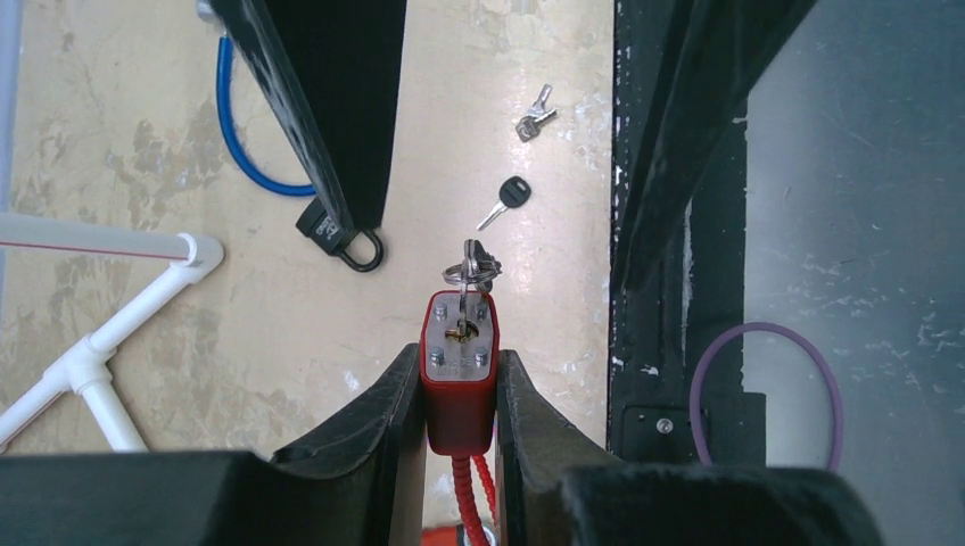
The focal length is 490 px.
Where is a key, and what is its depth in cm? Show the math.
Position in the image: (513, 190)
Edge pixels: (477, 229), (525, 182)
Size in the image = sqrt((525 - 477)**2 + (229 - 182)**2) = 67 px
Physical size ~ 6.3 cm
Distance from the camera = focal length * physical size / size in the image = 490 * 6.3 / 67 = 46.1 cm
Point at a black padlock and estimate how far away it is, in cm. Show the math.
Position in the image: (316, 224)
Edge pixels: (303, 213), (380, 261)
Size in the image = sqrt((380 - 303)**2 + (261 - 213)**2) = 91 px
Physical size ~ 8.9 cm
Distance from the camera = focal length * physical size / size in the image = 490 * 8.9 / 91 = 47.9 cm
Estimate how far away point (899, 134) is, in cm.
40.0
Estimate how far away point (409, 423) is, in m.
0.087
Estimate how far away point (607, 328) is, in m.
0.444
